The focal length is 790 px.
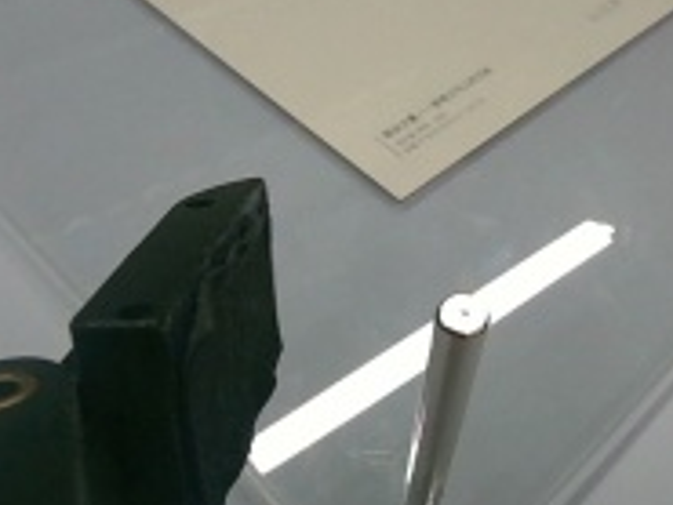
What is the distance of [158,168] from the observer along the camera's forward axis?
0.199 m

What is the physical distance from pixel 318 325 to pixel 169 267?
85mm

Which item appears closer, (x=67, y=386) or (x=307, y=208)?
(x=67, y=386)

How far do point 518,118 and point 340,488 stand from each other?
10.9 centimetres

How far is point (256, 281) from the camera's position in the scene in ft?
0.323

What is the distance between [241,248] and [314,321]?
2.96 inches

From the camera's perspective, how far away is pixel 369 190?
191 mm

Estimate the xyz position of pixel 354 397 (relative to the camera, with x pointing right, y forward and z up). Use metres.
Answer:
(0.004, 0.155, -0.029)

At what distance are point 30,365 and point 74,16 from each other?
0.593 ft

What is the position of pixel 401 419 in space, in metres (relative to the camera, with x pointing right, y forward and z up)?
(0.013, 0.152, -0.032)

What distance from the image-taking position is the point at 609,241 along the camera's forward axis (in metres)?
0.178

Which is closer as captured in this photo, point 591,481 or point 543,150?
point 591,481

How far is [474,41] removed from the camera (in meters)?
0.224

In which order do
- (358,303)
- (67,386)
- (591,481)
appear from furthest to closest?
(358,303), (591,481), (67,386)

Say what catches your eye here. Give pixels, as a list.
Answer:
- upright metal post [441, 415]

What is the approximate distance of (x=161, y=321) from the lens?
0.076 meters

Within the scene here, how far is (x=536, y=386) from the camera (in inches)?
6.06

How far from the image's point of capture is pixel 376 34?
226 mm
